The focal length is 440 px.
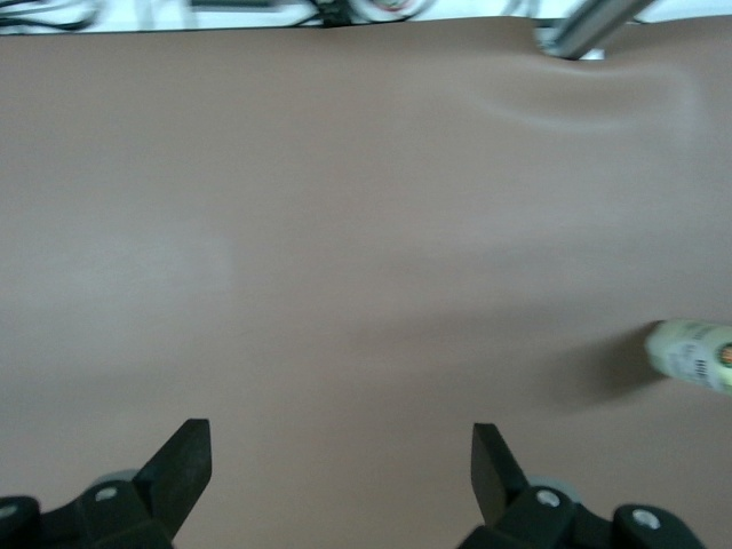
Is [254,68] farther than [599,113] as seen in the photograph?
No

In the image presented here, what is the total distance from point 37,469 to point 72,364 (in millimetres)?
121

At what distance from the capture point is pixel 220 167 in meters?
0.494

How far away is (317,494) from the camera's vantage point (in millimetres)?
518

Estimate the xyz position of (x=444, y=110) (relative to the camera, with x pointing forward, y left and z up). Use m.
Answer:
(0.519, -0.088, 0.199)

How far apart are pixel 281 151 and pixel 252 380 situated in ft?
0.860

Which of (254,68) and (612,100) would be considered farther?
(612,100)

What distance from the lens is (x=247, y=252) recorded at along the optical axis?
50.0 centimetres

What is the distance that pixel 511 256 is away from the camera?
1.755 feet

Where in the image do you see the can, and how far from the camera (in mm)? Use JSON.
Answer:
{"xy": [692, 358], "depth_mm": 481}

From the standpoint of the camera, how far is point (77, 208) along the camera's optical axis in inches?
18.83

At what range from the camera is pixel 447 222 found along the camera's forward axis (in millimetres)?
524

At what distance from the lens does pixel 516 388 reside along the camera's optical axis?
1.774 feet

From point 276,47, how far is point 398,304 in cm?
32.3

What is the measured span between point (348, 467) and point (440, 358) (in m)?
0.168

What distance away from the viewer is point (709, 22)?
21.83 inches

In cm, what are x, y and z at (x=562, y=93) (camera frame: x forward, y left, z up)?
(52.8, -23.1, 22.3)
